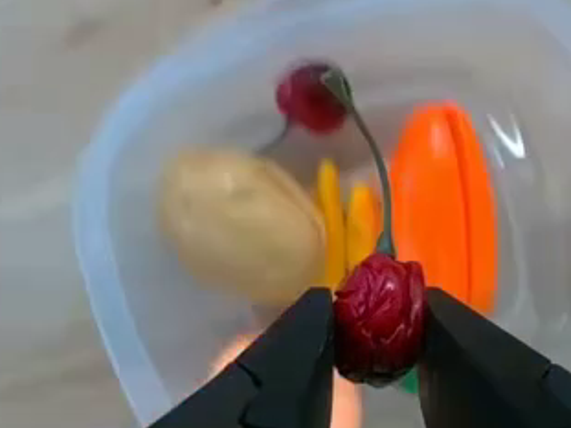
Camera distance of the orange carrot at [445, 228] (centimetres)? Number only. 19
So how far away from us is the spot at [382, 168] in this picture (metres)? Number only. 0.21
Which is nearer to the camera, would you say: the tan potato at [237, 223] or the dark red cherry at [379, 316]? dark red cherry
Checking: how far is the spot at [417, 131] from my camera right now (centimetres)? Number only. 20
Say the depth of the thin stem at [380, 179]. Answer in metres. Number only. 0.21
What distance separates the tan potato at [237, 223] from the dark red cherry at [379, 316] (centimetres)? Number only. 10
